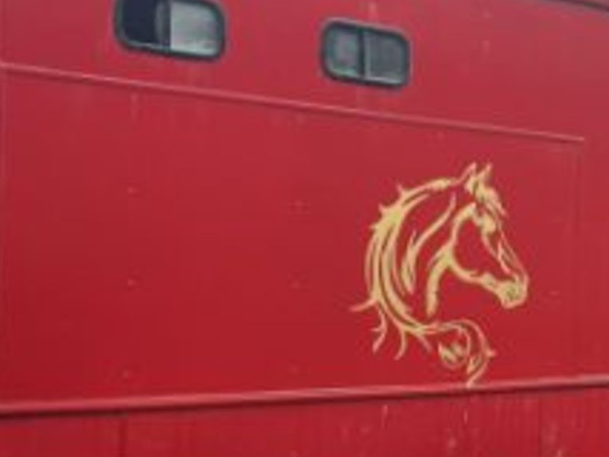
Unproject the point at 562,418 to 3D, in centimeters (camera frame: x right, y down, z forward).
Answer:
(119, 87, 566)

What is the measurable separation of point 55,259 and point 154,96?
0.69 meters

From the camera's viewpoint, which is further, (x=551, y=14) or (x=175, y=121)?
(x=551, y=14)

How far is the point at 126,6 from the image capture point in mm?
4559

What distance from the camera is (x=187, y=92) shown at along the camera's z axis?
4677 millimetres

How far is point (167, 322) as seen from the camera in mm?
4613

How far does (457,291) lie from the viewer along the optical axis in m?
5.37

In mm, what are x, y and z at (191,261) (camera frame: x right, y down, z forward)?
(-417, 124, 4678)

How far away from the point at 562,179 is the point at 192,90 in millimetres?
1919

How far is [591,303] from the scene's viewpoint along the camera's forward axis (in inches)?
229

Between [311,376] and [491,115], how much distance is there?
1.45 meters

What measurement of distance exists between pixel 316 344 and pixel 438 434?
2.43ft

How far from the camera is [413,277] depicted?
5242 millimetres

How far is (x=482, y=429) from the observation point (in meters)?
5.41

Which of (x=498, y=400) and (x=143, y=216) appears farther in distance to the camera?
(x=498, y=400)

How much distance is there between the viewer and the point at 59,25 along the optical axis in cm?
442

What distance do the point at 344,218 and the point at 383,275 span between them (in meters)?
0.30

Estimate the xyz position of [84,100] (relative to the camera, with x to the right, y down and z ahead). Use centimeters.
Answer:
(-76, -44, 446)

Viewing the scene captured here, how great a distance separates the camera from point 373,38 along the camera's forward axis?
5170 millimetres

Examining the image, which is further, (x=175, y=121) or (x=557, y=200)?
(x=557, y=200)

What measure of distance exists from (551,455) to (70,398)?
2326mm
